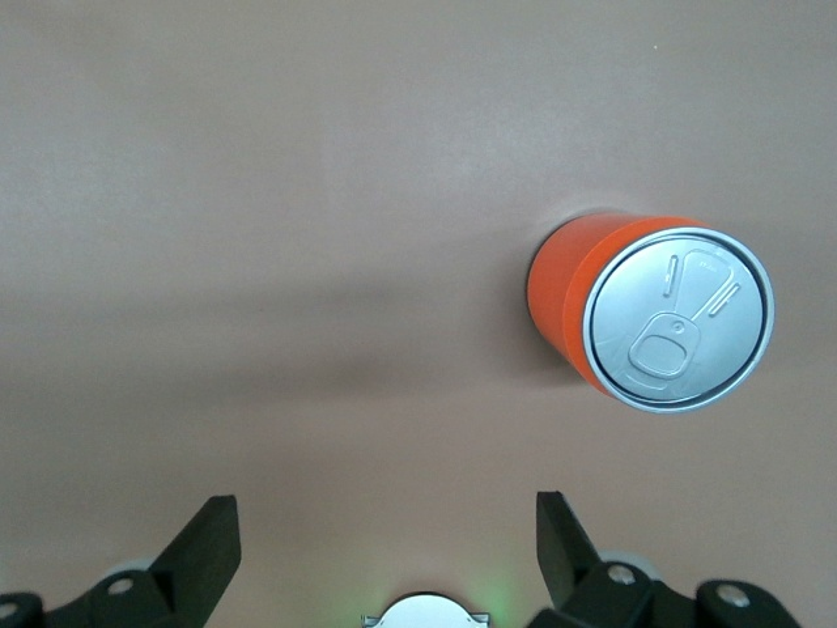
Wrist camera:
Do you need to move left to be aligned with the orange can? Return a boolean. false
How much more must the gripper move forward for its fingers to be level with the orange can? around 27.8 cm
